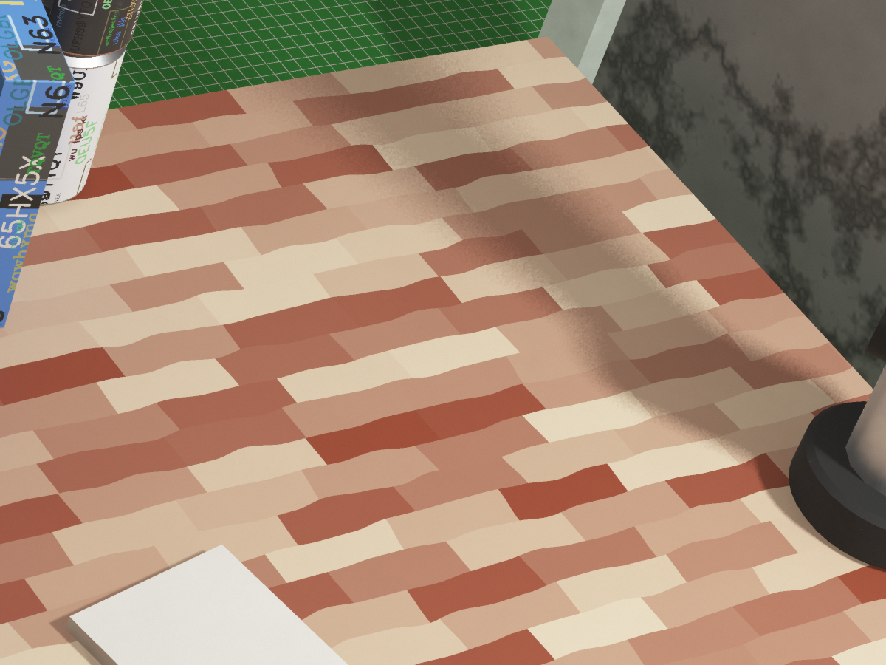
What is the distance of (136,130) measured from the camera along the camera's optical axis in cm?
220.3

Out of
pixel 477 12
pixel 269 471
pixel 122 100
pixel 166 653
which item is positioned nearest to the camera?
pixel 166 653

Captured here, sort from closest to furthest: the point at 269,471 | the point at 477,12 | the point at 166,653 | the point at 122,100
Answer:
the point at 166,653, the point at 269,471, the point at 122,100, the point at 477,12

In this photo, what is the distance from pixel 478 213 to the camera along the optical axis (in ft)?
7.355

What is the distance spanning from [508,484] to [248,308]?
18.7 centimetres

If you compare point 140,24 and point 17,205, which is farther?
point 140,24

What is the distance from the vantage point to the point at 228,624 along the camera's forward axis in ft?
6.195

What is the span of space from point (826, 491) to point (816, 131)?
0.332m

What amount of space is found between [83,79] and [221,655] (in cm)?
37.4

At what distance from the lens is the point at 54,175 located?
2101 mm

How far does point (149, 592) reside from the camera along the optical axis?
188.9cm

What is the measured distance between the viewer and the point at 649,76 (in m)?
2.454

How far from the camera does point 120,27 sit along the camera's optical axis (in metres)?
2.047

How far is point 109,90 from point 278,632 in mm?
367

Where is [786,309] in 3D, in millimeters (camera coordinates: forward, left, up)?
(2262, -214, 15)

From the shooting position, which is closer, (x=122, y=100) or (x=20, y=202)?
(x=20, y=202)

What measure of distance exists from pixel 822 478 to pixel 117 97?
1469 millimetres

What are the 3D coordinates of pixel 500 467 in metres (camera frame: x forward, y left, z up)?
(2.064, -0.033, -0.077)

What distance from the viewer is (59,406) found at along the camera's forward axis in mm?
1992

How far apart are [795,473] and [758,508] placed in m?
0.033

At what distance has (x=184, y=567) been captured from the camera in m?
1.911

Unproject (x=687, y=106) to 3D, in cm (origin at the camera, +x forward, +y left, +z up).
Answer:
(242.9, -16.4, 15.1)

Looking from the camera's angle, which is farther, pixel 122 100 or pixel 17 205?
pixel 122 100
